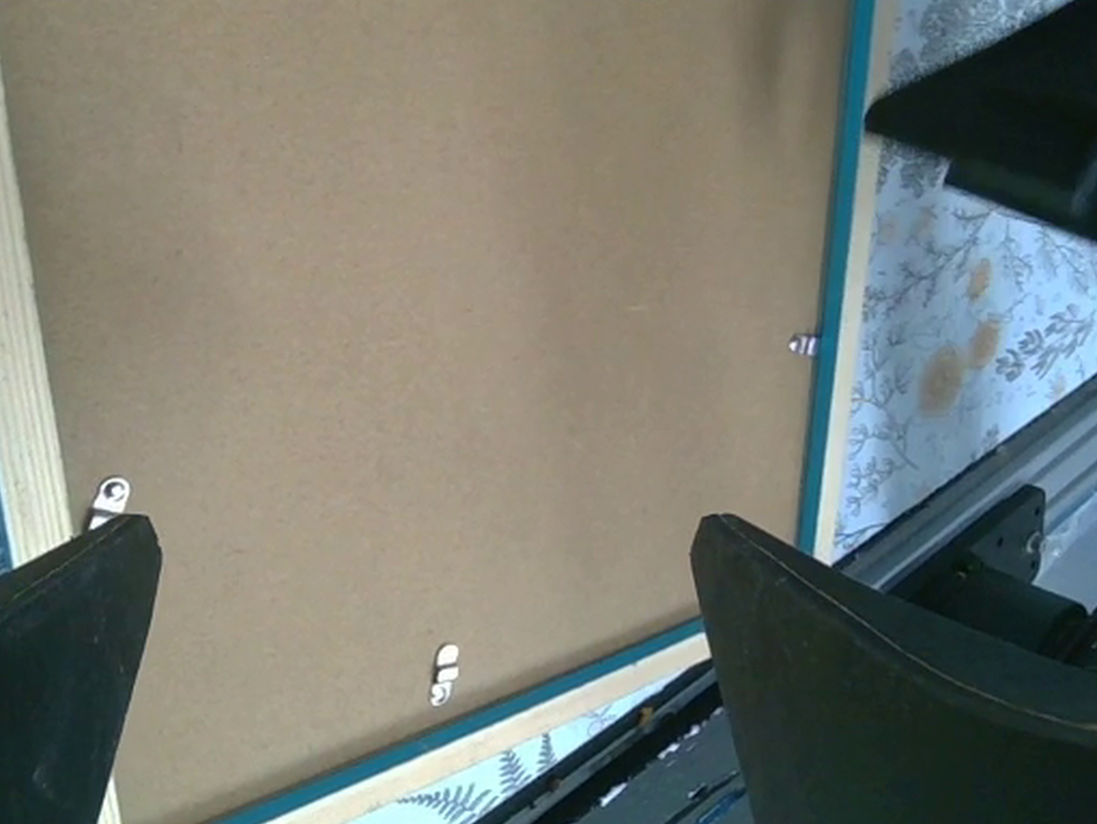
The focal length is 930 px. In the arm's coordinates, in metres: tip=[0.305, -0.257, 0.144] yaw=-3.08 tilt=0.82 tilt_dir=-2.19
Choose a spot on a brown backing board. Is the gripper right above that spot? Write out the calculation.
Brown backing board: pixel (422, 119)
Where the gripper would land: (171, 370)
Offset right in the picture ≈ 0.079 m
Offset up in the picture ≈ 0.067 m
Picture right, in the arm's axes = (cos(yaw), sin(yaw)) = (cos(-3.08), sin(-3.08)) = (-0.998, -0.062)
Picture up, in the arm's axes = (-sin(yaw), cos(yaw)) = (0.062, -0.998)
Move = offset right · picture right + offset up · picture up = 0.079 · (-0.998, -0.062) + 0.067 · (0.062, -0.998) = (-0.075, -0.072) m
New position = tip + move = (0.305, -0.257) + (-0.075, -0.072) = (0.230, -0.329) m
Length of the move = √((-0.075)² + (-0.072)²) = 0.104 m
Lined up (within 0.02 m)? 0.104 ≥ 0.02, so no
